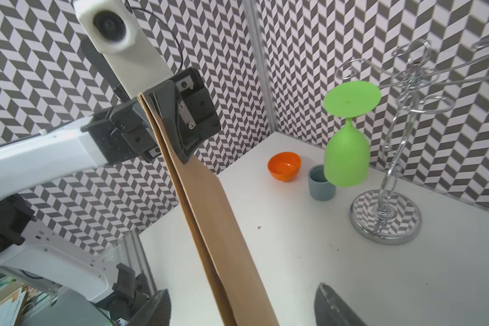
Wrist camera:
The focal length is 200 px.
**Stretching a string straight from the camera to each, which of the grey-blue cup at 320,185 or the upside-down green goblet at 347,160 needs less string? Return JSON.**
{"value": "the upside-down green goblet"}

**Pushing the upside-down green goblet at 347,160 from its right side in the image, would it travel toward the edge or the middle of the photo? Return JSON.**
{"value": "the middle"}

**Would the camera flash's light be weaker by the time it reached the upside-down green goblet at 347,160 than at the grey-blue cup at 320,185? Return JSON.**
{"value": "no"}

